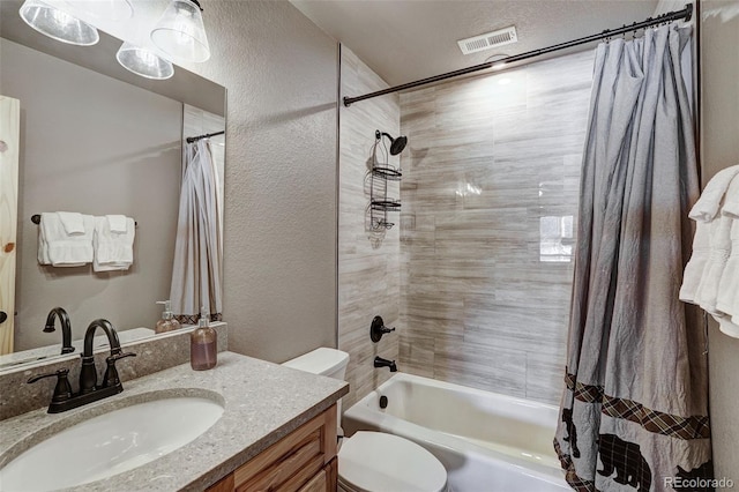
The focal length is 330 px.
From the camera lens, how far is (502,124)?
232 centimetres

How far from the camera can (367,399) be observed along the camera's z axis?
217 centimetres

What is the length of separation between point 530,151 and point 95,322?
240 cm

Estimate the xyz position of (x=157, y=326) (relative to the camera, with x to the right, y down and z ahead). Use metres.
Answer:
(-0.73, 0.28, 1.15)

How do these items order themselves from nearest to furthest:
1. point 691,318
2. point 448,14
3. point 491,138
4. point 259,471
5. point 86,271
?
point 259,471, point 86,271, point 691,318, point 448,14, point 491,138

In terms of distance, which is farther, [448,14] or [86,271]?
[448,14]

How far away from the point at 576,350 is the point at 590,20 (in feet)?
5.74

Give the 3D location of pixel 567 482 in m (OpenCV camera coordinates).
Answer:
(0.80, 0.96, 1.35)

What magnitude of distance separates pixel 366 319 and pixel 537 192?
1.42 m

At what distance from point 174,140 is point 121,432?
944 mm

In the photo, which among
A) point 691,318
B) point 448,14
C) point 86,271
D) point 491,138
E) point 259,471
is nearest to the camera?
point 259,471

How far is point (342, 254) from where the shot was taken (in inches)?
82.0

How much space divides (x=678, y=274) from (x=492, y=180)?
1328 mm

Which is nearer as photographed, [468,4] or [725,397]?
[725,397]

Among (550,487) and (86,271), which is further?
(550,487)

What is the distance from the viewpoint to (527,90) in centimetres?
225

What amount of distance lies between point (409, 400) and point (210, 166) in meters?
2.06

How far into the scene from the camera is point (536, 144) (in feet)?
7.25

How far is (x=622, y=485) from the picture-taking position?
1217 millimetres

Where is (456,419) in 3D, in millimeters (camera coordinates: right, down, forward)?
(607, 1211, 2328)

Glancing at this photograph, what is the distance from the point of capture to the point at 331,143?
79.3 inches

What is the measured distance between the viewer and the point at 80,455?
2.63ft

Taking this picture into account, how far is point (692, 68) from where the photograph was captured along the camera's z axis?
128 cm
